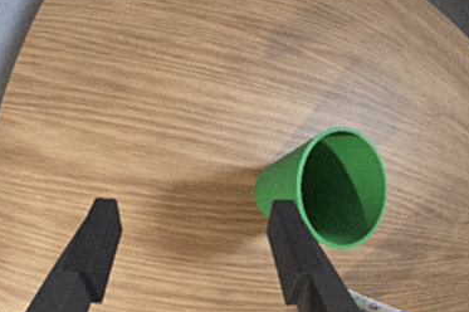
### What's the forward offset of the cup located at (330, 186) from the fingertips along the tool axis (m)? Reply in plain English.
Along the gripper's pointing direction, the cup located at (330, 186) lies ahead of the fingertips by 0.10 m.

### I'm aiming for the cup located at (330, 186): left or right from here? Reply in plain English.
The cup located at (330, 186) lies to the gripper's right.

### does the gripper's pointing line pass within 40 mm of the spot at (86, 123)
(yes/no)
no

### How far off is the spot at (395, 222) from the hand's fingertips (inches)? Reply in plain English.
The separation between the fingertips and the spot at (395, 222) measures 13 in.

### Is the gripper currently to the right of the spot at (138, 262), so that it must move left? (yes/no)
yes

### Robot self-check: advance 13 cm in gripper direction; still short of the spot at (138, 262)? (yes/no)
no

